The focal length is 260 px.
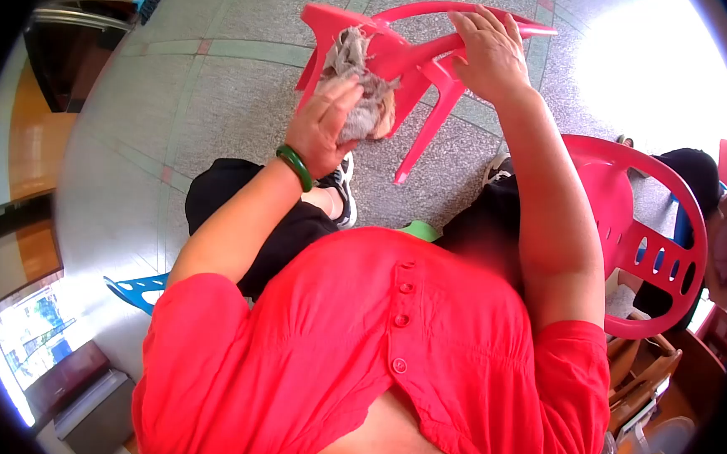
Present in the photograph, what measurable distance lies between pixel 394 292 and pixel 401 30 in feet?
2.589

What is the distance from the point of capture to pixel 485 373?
0.164m

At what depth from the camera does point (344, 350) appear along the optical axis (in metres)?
0.178

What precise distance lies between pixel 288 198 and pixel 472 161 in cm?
57.9

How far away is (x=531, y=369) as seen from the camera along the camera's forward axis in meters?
0.151

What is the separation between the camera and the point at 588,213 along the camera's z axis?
190mm

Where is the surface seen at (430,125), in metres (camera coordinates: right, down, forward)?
(0.138, -0.208, 0.489)

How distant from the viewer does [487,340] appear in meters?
0.184

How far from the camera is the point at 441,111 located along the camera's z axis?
1.545 ft

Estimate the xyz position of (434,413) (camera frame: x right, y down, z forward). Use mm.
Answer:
(53, 140, 149)

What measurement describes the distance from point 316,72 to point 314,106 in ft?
0.320

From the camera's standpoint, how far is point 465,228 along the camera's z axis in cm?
40.2

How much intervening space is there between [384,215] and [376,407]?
0.644 m

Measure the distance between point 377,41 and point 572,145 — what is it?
532 millimetres

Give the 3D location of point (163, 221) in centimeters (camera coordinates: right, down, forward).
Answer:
(-94.0, -2.0, 94.3)

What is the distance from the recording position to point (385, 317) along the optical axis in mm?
207

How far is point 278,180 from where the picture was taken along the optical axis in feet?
1.056
